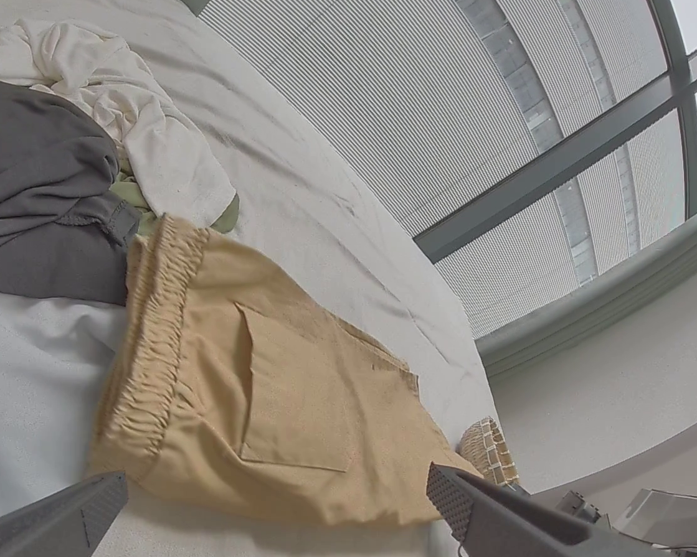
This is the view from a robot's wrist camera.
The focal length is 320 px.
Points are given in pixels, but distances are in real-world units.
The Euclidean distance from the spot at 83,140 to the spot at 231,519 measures 28 centimetres.
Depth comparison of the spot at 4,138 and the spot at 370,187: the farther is the spot at 370,187.
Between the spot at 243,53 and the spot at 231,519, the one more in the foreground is the spot at 231,519.
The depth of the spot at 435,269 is 147 centimetres.
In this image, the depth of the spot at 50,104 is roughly 15 centimetres.
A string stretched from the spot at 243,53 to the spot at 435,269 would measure 116 centimetres.
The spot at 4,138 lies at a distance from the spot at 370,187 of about 134 centimetres.
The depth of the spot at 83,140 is 16 centimetres.
